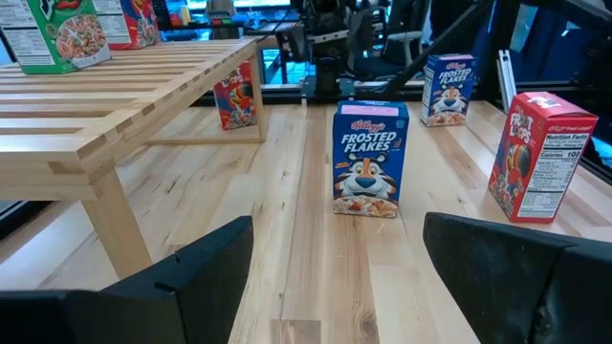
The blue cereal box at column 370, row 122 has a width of 7 centimetres.
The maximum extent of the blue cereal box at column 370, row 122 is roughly 13 centimetres.
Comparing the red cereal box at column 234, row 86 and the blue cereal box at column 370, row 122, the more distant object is the red cereal box.
